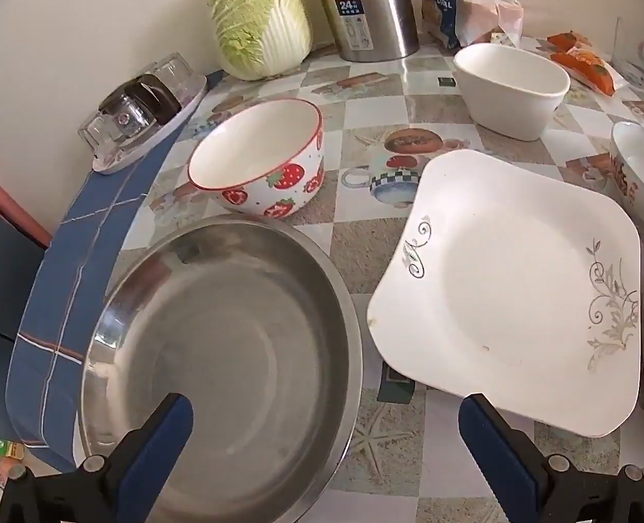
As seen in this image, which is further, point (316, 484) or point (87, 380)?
point (87, 380)

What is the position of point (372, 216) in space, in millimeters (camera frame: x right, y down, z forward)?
(38, -35, 235)

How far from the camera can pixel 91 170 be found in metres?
0.51

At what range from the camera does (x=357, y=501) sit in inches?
5.27

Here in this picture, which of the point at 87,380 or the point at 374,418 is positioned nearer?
the point at 374,418

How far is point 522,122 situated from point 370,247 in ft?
0.60

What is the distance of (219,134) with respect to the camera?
0.858ft

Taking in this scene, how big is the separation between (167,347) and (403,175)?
23.6cm

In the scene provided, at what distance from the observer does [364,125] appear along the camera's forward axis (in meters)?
0.30

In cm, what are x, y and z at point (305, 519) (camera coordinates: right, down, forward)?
(-1.0, 14.4, 13.4)

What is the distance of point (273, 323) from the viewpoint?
0.21 meters

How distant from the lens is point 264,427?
172mm

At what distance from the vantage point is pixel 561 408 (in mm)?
113

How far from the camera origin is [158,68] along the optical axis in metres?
0.45

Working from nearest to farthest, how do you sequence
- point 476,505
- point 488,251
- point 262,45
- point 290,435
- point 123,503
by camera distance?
1. point 123,503
2. point 476,505
3. point 290,435
4. point 488,251
5. point 262,45

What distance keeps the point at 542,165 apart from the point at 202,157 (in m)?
0.29

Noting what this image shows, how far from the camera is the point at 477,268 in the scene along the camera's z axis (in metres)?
0.18

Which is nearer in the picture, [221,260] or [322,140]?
[322,140]

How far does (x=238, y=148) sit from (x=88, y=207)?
1.126ft

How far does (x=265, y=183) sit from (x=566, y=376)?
8.69 inches

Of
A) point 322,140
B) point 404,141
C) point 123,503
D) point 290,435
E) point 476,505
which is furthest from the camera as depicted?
point 404,141

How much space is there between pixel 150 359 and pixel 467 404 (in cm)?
23.5

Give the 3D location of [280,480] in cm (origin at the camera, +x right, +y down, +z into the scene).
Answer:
(-2.5, 12.6, 15.1)
